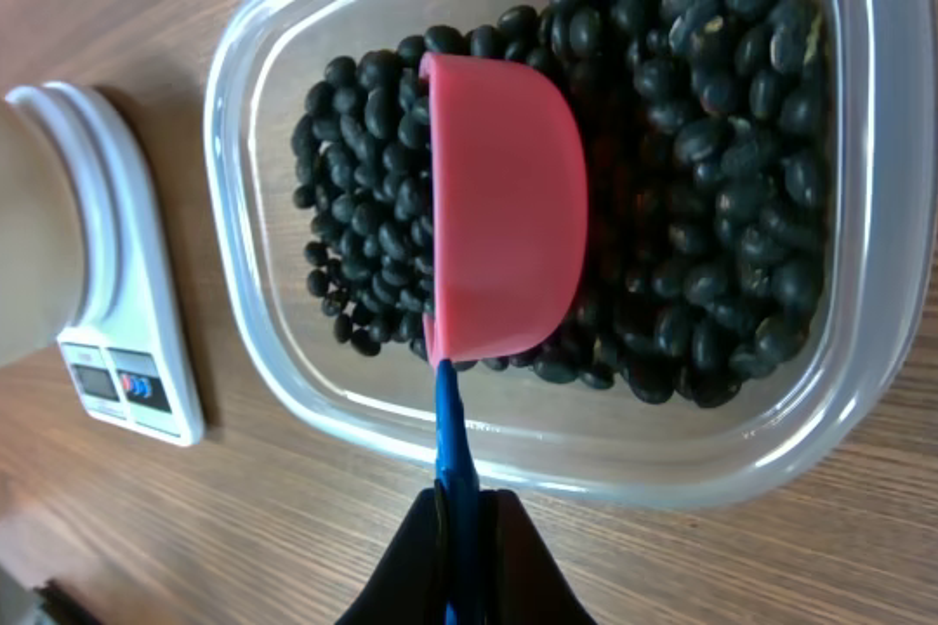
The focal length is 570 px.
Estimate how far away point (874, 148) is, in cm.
7.3
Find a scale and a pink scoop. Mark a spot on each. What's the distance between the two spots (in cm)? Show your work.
Scale: at (120, 341), depth ≈ 34.1 cm
Pink scoop: at (506, 144), depth ≈ 11.4 cm
Gap across the image ≈ 22.7 cm
Depth gap = 34.1 - 11.4 = 22.7 cm
Straight-line distance = √(gap across the image² + depth gap²) = √(22.7² + 22.7²) = 32.1 cm
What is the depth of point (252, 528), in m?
0.34
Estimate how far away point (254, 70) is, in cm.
15.0
